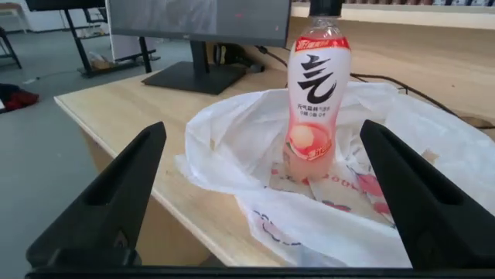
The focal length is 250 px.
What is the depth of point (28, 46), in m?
4.59
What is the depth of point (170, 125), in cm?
46.4
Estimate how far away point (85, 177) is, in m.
1.78
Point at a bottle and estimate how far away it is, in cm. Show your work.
Position in the image: (319, 70)
Endpoints: (289, 88), (344, 92)
Size in the image = sqrt((344 - 289)^2 + (92 - 88)^2) = 55 px
True size: about 5.8 cm
Depth = focal length * true size / size in the image = 250 * 5.8 / 55 = 26.4 cm
